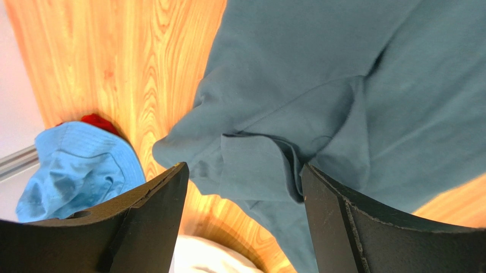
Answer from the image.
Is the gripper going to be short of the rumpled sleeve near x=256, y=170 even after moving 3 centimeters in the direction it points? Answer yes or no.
Yes.
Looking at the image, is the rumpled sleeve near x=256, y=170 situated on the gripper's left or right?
Right.
